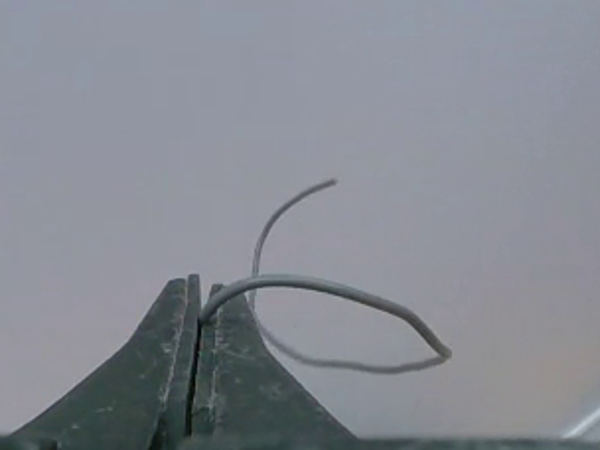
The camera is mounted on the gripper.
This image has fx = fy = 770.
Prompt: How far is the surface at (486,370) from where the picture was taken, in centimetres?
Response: around 69.8 centimetres

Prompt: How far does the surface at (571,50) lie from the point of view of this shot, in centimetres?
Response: around 60.7 centimetres

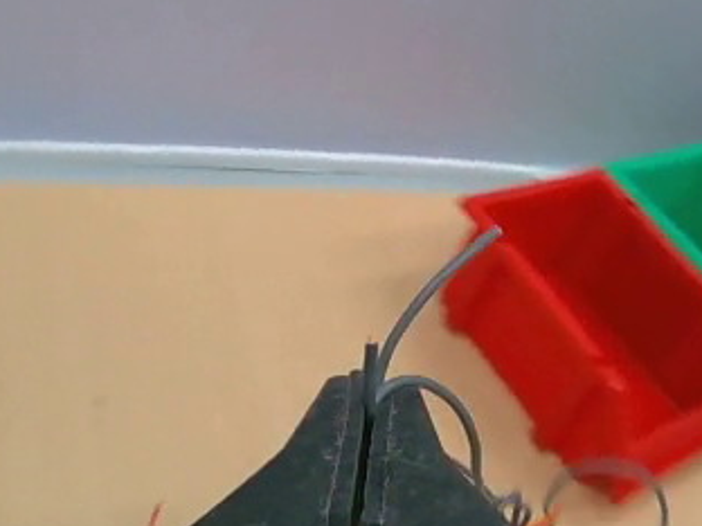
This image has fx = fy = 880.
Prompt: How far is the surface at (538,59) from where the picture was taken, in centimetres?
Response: around 60.7 centimetres

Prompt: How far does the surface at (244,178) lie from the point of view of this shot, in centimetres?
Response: around 58.7 centimetres

